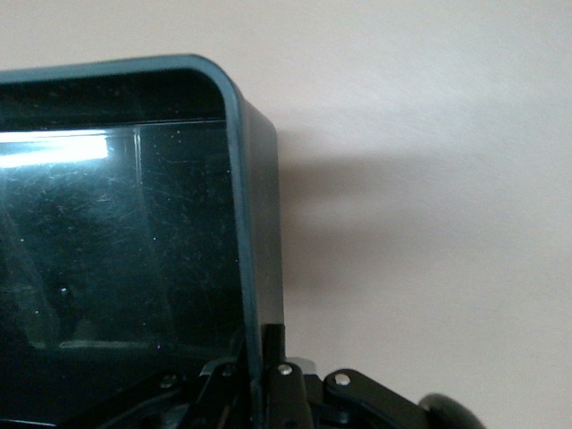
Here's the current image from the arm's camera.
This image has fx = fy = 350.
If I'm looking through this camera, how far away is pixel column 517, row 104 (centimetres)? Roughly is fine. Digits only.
23

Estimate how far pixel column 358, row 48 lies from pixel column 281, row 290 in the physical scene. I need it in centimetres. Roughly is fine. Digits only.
18

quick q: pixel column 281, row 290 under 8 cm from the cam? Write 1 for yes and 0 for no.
0

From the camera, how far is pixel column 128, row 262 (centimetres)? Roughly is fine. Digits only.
21

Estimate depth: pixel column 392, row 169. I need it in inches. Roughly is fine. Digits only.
10

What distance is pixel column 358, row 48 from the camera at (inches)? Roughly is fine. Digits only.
10

